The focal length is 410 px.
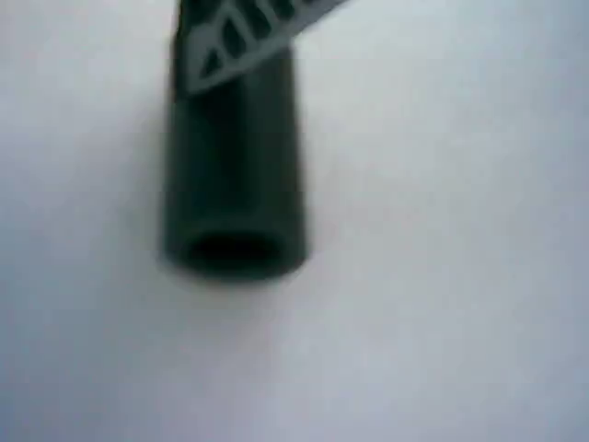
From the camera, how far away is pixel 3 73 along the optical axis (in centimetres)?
12.7

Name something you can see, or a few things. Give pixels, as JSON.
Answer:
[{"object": "sleeve", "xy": [235, 184]}]
